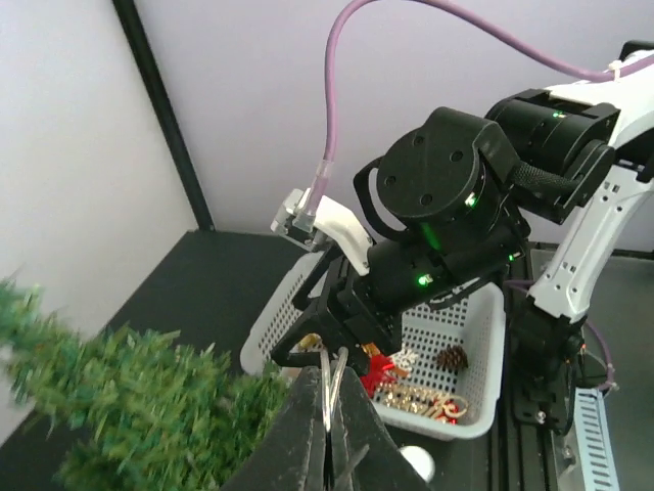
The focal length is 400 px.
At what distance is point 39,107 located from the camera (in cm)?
62.9

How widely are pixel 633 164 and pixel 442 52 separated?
1.185 ft

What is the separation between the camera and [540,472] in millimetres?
512

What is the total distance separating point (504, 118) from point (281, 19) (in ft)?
1.89

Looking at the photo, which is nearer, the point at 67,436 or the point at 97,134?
the point at 67,436

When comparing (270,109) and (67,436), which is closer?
(67,436)

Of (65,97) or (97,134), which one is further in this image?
(97,134)

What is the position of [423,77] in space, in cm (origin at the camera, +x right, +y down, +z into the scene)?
(16.7, -29.9, 69.7)

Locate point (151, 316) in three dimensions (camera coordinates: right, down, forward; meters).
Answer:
(-0.355, 0.137, 0.803)

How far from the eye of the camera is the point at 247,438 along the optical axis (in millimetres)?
286

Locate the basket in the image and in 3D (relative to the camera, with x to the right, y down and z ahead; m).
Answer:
(480, 308), at (0.244, 0.096, 0.641)

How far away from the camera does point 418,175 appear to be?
21.5cm

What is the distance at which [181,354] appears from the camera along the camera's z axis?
11.22 inches

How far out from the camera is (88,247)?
0.74 metres

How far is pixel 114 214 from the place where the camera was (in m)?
0.80

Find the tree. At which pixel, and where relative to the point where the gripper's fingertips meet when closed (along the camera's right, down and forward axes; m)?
[124,410], offset (-0.102, 0.047, 0.101)

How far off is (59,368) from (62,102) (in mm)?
665

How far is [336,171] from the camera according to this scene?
87.5 cm

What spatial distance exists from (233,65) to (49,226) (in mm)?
447
